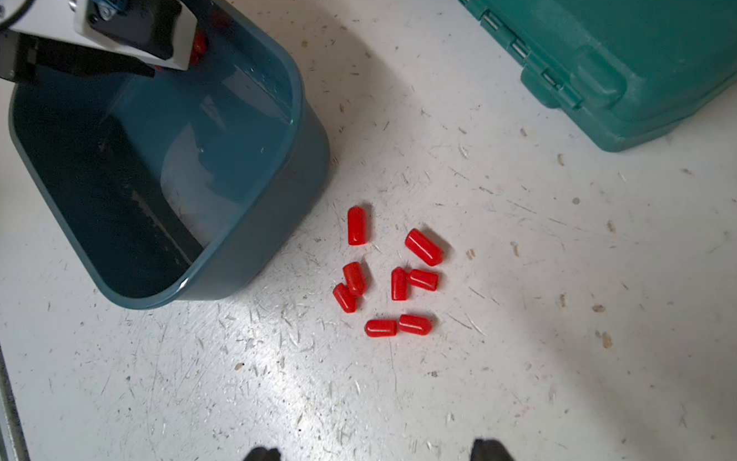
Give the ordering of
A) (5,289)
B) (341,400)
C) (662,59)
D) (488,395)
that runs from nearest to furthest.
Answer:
(662,59), (488,395), (341,400), (5,289)

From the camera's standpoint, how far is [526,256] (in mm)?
205

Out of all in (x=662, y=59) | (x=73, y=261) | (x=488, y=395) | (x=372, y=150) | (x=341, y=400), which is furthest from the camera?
(x=73, y=261)

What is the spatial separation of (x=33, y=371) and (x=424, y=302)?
0.33 m

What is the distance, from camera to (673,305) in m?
0.18

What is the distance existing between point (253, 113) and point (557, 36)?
0.674 feet

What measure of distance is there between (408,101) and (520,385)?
0.568 ft

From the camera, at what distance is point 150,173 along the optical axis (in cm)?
30.7

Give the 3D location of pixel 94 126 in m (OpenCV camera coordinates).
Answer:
(-0.237, -0.083, 0.327)

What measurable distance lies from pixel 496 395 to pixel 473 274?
61mm

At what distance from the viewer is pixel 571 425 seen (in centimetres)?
18.0

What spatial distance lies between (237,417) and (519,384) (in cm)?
17.4

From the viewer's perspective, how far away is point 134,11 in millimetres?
192

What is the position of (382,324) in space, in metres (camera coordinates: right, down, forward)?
(0.009, 0.052, 0.214)

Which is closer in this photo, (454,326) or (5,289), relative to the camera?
(454,326)

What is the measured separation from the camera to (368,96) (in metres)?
0.26

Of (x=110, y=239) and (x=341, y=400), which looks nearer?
(x=341, y=400)

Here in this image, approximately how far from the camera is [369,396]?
0.21m

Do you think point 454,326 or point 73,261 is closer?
point 454,326

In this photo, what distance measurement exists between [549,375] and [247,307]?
18.7 cm

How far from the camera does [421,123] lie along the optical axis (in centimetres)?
24.4

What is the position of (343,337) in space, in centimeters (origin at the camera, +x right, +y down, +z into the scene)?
(-1.5, 6.2, 22.6)

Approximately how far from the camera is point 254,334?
24.5 cm
